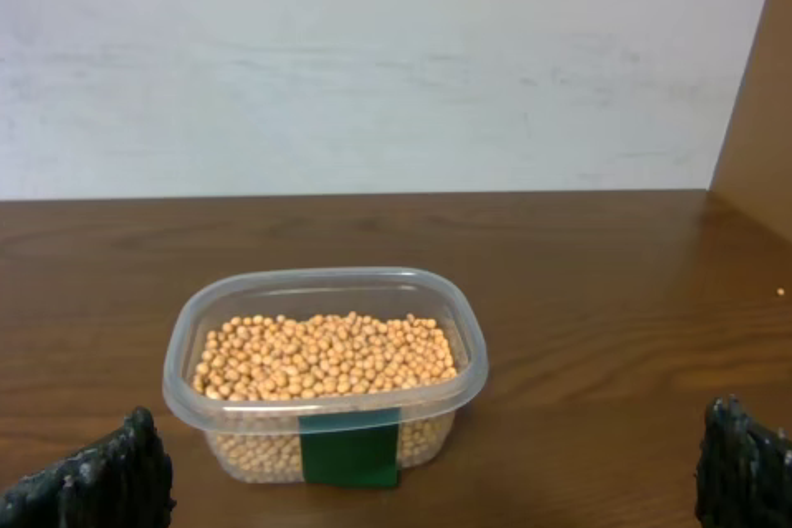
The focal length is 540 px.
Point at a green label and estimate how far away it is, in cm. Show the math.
Location: (349, 457)
Edge pixels: (301, 448), (396, 448)
Apparent span = 396 - 301 = 95 px
Real span ≈ 4.5 cm
Depth = focal length * real span / apparent span = 540 * 4.5 / 95 = 25.6 cm
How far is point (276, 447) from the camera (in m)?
0.252
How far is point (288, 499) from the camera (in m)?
0.274
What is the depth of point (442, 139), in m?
0.599
